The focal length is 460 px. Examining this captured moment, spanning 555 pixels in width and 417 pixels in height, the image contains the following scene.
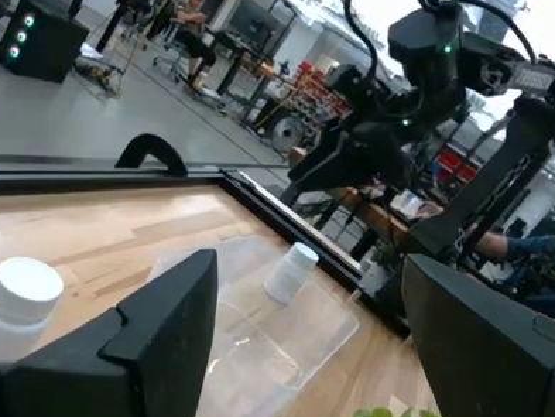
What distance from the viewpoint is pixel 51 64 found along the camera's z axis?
3.256 metres

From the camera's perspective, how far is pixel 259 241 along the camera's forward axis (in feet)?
2.352

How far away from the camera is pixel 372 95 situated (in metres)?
0.481

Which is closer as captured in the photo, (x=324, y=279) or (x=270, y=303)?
(x=270, y=303)

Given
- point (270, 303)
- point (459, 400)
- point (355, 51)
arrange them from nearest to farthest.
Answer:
point (459, 400) < point (270, 303) < point (355, 51)

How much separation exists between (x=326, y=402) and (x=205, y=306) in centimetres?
40.7

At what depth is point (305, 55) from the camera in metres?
4.589

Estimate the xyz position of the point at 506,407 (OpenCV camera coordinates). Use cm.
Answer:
(3.5, 3.0, 7.0)

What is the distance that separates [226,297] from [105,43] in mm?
4135

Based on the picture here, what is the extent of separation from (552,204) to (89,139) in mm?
3750

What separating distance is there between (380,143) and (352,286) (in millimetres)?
391

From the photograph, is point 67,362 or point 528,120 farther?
point 528,120

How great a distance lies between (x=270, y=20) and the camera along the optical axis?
458.4 cm

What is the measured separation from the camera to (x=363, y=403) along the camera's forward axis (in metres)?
0.492

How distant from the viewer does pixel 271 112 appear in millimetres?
4548

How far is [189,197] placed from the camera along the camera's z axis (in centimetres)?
70.6

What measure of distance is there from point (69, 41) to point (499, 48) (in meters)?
3.422

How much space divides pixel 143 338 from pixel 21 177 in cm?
44.7

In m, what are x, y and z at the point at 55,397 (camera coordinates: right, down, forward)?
(-0.019, 0.017, 0.040)

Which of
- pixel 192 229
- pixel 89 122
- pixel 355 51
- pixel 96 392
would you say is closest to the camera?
pixel 96 392

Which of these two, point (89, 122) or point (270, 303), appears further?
point (89, 122)

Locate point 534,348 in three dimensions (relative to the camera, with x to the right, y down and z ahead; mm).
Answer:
(36, 20, 65)

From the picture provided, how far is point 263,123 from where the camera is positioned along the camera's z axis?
4.585 metres
